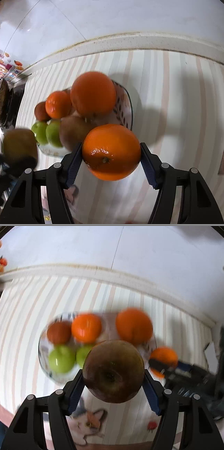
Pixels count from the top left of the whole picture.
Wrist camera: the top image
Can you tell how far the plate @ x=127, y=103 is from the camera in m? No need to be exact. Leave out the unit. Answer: 0.17
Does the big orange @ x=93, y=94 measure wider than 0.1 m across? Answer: No
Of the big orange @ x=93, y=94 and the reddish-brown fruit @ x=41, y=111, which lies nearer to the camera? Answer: big orange
